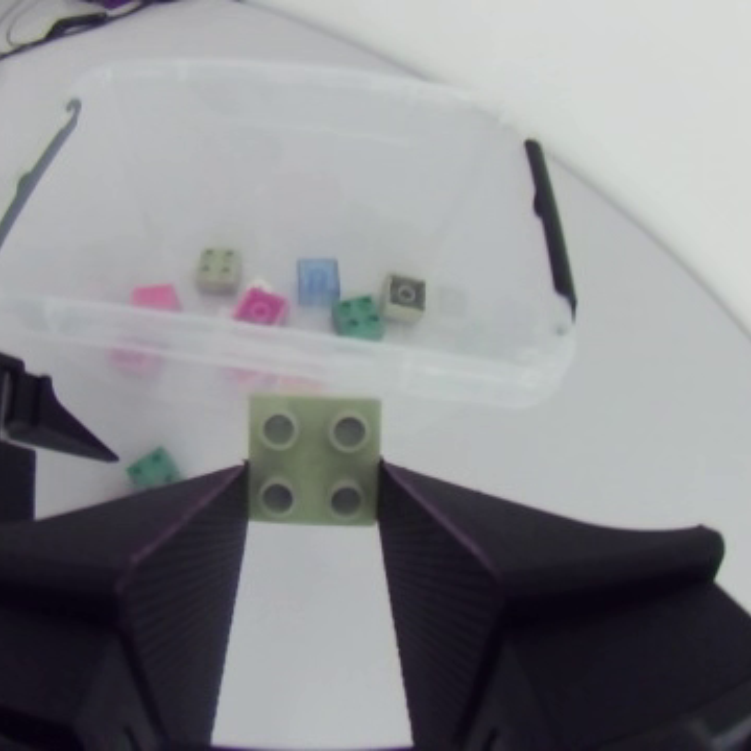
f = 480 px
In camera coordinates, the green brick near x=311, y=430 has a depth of 0.105 meters.
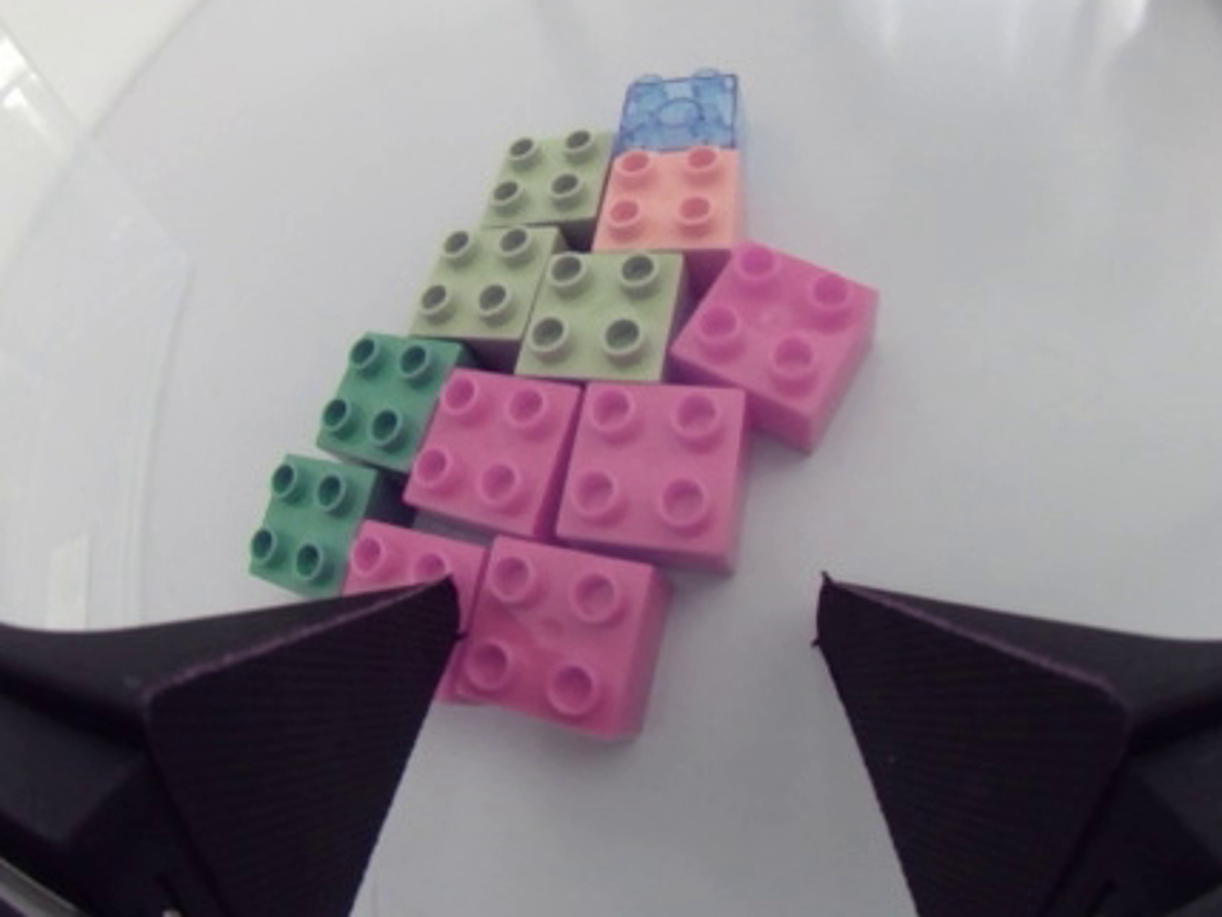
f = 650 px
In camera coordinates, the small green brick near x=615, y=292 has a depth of 0.134 meters.
